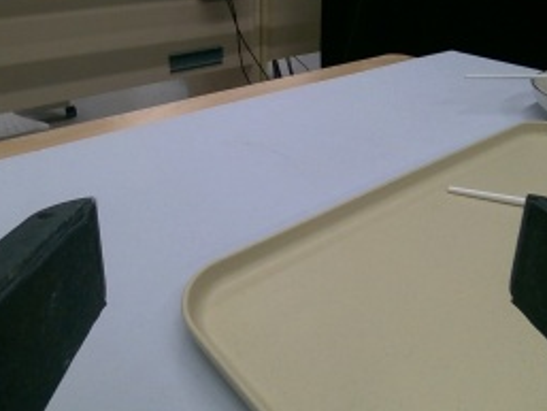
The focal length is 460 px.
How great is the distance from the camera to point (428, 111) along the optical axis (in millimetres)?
472

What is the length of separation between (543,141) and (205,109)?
0.32 metres

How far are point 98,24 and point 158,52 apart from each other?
0.661 ft

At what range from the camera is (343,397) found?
18.7 centimetres

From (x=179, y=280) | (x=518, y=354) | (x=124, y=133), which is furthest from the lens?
(x=124, y=133)

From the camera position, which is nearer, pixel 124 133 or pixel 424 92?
pixel 124 133

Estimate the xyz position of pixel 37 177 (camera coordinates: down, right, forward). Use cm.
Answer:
(-2.1, -18.0, 34.3)

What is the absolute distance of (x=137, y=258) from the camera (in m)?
0.26

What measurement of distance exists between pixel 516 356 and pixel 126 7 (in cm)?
138.7

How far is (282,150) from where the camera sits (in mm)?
389

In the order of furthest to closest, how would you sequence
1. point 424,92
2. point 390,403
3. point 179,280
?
point 424,92
point 179,280
point 390,403

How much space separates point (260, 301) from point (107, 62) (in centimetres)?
131.7

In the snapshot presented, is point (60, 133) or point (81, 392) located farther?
point (60, 133)

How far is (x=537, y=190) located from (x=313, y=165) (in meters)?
0.16

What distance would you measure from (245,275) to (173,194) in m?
0.11

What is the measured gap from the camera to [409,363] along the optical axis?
0.20 meters

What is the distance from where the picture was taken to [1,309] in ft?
0.20

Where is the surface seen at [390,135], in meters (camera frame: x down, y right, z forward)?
(-0.063, 0.105, 0.418)

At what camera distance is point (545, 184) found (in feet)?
1.11

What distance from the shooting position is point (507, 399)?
187mm

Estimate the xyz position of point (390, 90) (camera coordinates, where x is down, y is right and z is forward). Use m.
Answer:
(-0.132, 0.134, 0.530)

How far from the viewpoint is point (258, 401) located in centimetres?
17.4

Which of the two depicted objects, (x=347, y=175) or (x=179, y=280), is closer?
(x=179, y=280)
